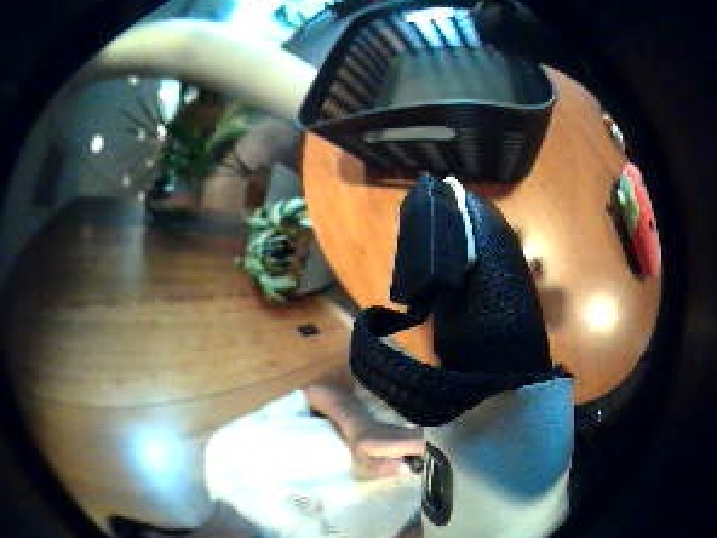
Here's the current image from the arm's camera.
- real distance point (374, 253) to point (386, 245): 2 centimeters
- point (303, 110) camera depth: 21 centimeters
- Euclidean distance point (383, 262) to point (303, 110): 25 centimeters
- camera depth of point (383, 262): 28 centimeters
